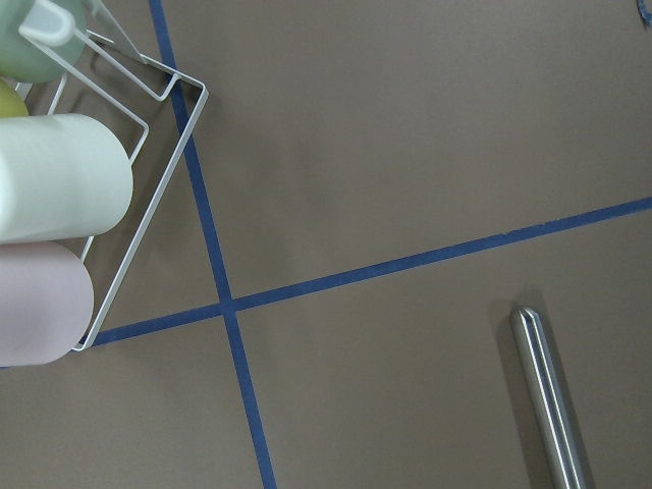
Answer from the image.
Operator: At what distance from the camera does the cup rack at 149,216 appear?
Robot: 37.0 centimeters
Operator: What's the depth of the surface at 587,207 in this frame?
Robot: 39.3 centimeters
Operator: Next, the distance between the surface at 384,101 and the surface at 576,28.
Robot: 17.7 centimeters
Operator: From the camera, how far is the surface at 347,447?
Robot: 37.5 centimeters
Operator: need distance the cup rack at 149,216 to the surface at 211,287
Robot: 7.4 centimeters
Operator: The surface at 119,349 — depth?
Robot: 36.7 centimeters
